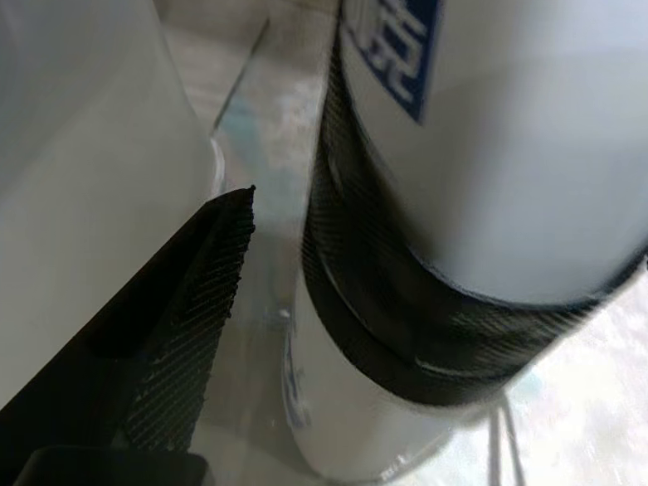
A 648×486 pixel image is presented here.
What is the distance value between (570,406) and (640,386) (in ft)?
0.14

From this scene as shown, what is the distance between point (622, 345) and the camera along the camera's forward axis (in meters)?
0.25

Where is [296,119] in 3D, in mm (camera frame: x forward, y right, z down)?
(361, -18, -83)

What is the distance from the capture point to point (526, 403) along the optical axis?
9.03 inches

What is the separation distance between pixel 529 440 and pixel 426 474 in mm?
50

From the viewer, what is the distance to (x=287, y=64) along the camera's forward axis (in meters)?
0.39

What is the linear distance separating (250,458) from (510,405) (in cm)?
11.2

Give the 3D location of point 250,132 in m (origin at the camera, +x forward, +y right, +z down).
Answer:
(0.350, -0.046, -0.071)

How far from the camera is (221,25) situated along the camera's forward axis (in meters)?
0.40

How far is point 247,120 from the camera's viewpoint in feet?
1.17

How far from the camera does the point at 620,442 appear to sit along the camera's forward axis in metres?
0.23

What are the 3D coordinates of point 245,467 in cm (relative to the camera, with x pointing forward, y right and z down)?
(20.9, -3.0, 8.6)

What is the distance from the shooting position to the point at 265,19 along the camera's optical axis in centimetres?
41.3

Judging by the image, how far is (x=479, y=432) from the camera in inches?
8.66

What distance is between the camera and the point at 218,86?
1.213 ft
